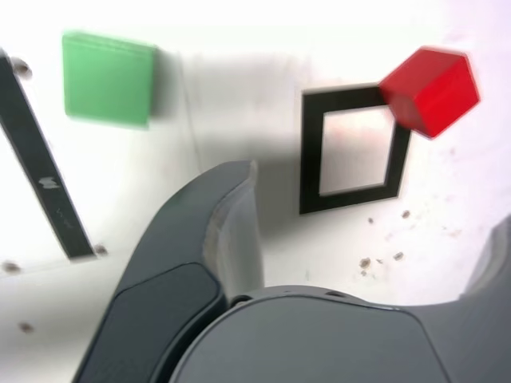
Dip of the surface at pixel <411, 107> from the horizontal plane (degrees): 88
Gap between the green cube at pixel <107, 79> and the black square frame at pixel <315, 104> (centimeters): 10.3
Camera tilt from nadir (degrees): 33
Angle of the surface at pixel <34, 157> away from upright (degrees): 90
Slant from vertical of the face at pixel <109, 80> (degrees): 89
